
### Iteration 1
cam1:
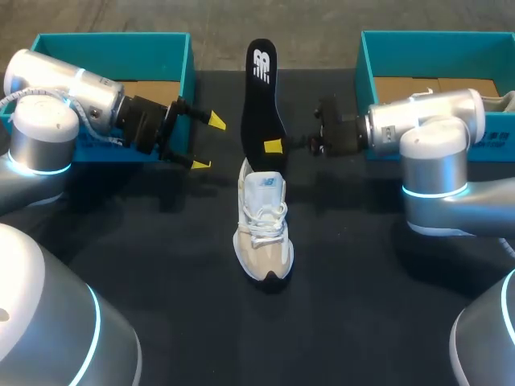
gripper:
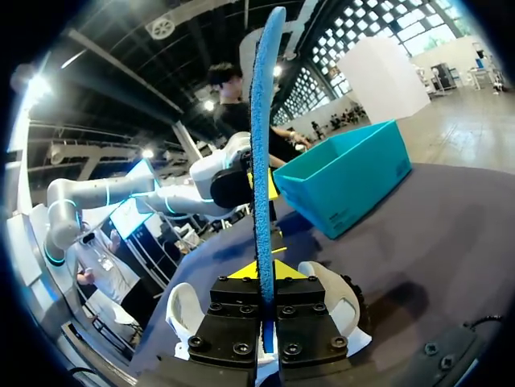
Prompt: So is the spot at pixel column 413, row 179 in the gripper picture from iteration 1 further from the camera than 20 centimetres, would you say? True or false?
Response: True


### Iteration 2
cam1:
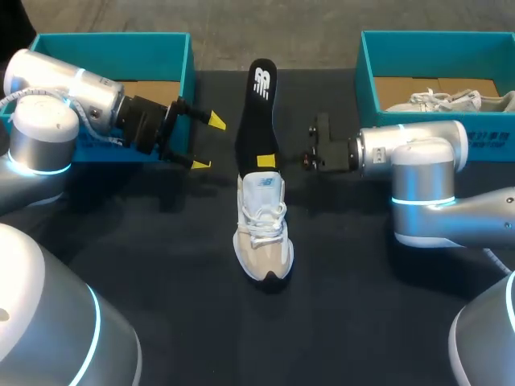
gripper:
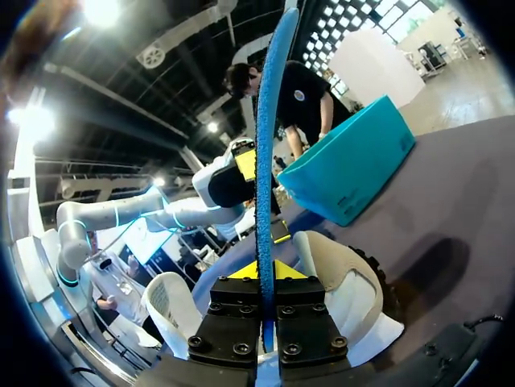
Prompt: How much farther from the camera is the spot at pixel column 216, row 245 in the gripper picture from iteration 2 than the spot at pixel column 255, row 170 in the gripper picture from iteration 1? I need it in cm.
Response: 488.9 centimetres

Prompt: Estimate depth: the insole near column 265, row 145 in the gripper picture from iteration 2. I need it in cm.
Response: Roughly 7.0 centimetres

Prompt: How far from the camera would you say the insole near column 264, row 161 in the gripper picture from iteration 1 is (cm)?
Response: Roughly 7.3 centimetres

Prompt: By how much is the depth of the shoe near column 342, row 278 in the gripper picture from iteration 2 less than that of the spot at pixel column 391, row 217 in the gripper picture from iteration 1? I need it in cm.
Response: 17.4 centimetres

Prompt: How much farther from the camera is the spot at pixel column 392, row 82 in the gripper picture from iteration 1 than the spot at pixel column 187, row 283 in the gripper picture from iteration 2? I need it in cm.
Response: 45.8 centimetres

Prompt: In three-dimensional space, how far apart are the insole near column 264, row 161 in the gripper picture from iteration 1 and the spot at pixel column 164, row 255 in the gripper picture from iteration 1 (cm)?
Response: Roughly 343.5 centimetres

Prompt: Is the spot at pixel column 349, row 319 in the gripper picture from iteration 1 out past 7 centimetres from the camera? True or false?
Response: True

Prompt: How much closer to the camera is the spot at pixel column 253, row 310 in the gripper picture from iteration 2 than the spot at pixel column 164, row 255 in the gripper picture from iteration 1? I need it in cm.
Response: 258.8 centimetres

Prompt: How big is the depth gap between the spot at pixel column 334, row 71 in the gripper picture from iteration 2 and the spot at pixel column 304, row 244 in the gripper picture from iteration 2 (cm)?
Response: Roughly 427.9 centimetres

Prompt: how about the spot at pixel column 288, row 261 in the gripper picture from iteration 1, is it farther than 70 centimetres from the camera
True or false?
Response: False

